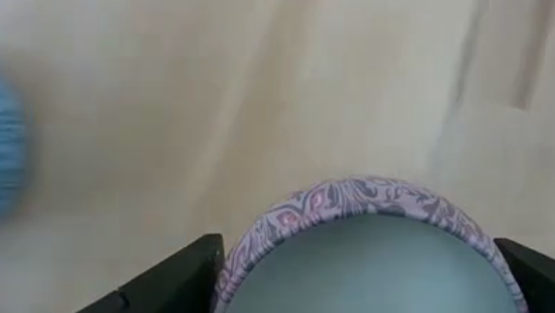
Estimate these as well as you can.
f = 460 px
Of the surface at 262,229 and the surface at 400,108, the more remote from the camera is the surface at 400,108.
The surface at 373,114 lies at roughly 27.8 cm from the camera.
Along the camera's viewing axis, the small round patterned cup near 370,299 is 8.1 cm out.
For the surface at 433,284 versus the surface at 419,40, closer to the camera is the surface at 433,284.
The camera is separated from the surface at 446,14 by 27.3 cm.
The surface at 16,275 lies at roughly 29.8 cm from the camera.
